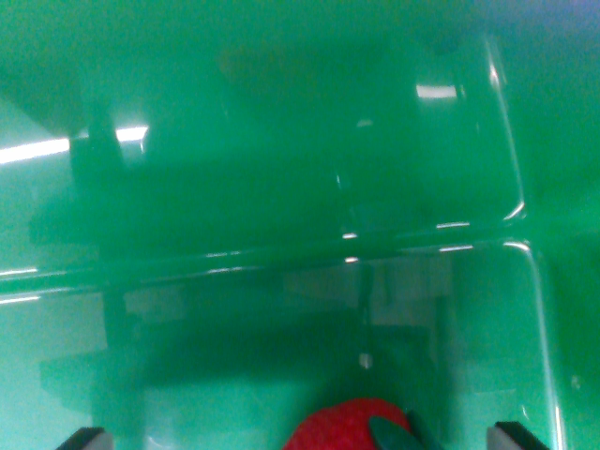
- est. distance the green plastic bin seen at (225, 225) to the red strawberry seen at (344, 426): 57 millimeters
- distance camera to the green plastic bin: 148 millimeters
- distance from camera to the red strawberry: 133 millimeters
